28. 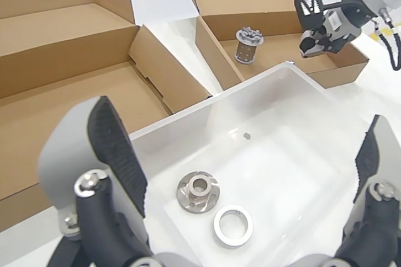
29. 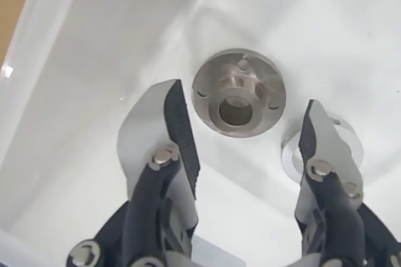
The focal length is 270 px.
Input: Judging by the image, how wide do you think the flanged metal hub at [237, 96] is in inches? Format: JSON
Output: {"answer_in": 2.2}
